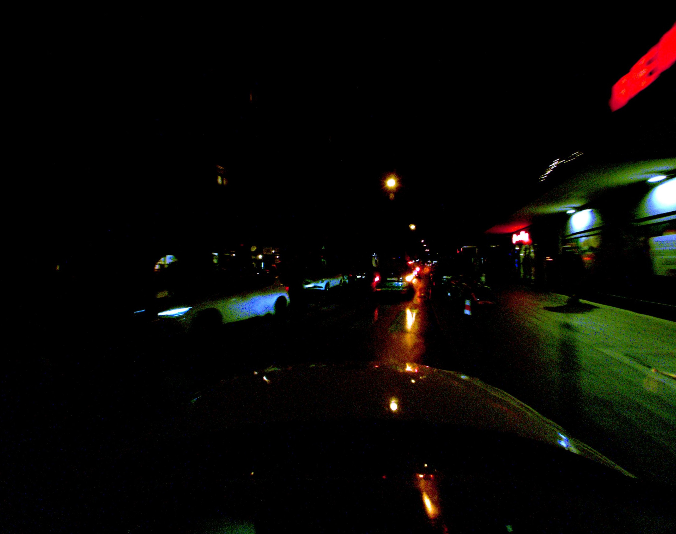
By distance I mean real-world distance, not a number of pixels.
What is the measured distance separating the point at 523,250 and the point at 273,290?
659 inches

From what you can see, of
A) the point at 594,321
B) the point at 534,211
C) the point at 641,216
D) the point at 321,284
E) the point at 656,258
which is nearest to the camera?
the point at 594,321

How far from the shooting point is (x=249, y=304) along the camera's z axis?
701cm

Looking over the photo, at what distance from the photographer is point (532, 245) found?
51.5 feet

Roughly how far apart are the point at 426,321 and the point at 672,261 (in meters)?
5.58

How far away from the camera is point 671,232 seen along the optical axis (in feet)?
18.8

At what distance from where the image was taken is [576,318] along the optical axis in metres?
6.09

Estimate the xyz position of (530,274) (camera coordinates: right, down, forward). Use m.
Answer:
(11.77, 0.59, 15.89)

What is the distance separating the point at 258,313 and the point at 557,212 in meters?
12.7

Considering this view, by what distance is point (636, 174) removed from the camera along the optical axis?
626 cm

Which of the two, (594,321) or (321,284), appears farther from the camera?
(321,284)

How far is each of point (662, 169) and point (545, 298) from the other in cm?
492

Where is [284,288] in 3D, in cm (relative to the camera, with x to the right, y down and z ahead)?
(-193, 77, 842)

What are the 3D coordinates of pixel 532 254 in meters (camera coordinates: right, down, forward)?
(11.77, -0.66, 15.71)

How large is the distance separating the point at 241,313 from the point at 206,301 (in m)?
1.09

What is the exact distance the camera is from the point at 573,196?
844 centimetres

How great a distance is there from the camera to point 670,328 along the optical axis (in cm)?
492

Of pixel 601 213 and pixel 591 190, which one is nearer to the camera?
pixel 591 190

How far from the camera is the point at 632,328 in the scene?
5.07m

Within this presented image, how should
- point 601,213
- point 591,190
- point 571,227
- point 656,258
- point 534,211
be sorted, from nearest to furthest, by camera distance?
point 656,258, point 591,190, point 601,213, point 571,227, point 534,211

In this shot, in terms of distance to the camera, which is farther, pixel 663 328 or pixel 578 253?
pixel 578 253

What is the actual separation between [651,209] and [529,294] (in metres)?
5.05

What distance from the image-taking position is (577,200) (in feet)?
28.9
